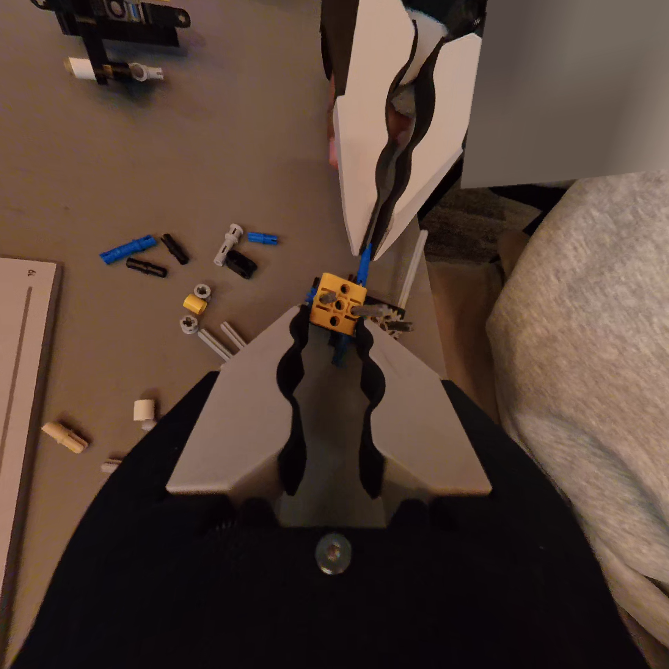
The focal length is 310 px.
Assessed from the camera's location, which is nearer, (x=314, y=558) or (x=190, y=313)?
(x=314, y=558)

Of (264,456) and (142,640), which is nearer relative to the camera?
(142,640)

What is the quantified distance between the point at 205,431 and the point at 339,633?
51 mm

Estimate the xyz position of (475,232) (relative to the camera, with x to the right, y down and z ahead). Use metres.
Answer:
(0.634, -0.454, 1.372)

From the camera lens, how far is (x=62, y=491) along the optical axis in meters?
0.115

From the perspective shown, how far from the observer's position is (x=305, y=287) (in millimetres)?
178

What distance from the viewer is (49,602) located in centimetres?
4.7

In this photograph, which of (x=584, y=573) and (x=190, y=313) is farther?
(x=190, y=313)

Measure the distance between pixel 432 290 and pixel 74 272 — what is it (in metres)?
0.229

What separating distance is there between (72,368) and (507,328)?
24.4cm

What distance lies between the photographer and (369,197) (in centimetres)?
14.1

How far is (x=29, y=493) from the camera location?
0.112 metres

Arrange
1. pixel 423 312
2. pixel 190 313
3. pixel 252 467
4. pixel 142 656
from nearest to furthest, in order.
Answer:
pixel 142 656 < pixel 252 467 < pixel 190 313 < pixel 423 312

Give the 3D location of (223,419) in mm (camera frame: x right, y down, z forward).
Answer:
(-28, 22, 79)

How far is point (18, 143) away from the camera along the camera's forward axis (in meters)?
0.149

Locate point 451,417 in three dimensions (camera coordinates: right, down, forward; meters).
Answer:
(0.031, 0.022, 0.079)

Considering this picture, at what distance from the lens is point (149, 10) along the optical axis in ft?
0.565

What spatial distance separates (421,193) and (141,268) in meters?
0.137

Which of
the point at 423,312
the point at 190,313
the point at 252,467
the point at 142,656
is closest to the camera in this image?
the point at 142,656

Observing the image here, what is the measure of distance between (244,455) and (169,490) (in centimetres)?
1.6

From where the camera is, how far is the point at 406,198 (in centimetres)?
14.4

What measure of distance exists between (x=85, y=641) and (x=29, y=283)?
0.465 ft

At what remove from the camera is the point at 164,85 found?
0.187m
